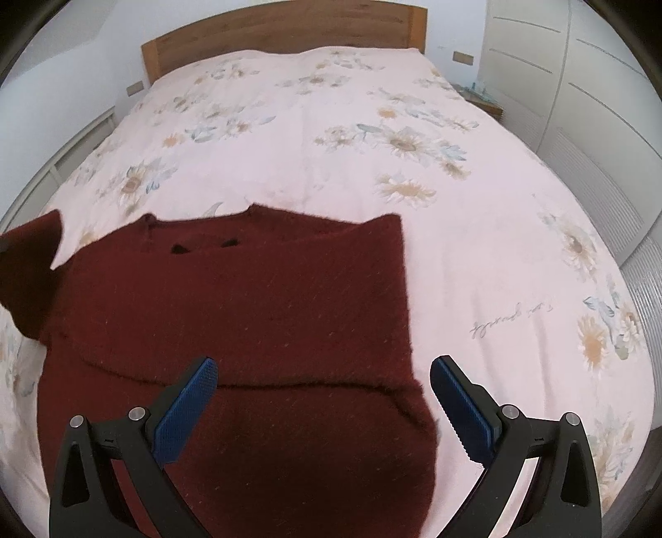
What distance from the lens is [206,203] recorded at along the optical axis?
0.33 m

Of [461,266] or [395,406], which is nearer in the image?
[395,406]

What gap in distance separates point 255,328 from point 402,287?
0.437ft

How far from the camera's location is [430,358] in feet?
0.68

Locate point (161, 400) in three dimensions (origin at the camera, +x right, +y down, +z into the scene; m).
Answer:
(-0.058, 0.041, 0.069)

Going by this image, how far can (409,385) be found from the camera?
0.597 feet

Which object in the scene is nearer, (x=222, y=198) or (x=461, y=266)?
(x=461, y=266)

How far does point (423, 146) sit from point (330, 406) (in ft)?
1.51

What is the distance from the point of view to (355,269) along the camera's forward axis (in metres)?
0.23

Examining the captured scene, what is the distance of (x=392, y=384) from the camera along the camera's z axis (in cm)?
18.2

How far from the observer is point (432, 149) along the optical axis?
406 mm

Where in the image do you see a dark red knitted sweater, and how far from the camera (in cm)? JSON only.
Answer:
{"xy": [256, 298], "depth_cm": 23.3}

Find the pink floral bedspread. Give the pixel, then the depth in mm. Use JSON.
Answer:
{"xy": [331, 137], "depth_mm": 429}

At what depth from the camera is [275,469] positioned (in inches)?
6.05

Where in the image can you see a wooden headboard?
(281, 29)

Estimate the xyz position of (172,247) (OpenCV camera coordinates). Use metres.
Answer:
(-0.189, -0.044, 0.272)

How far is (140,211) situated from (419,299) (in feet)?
1.43

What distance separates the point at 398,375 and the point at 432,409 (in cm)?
4.7

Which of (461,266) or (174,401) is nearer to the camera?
(174,401)

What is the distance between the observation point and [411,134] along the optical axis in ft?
1.46
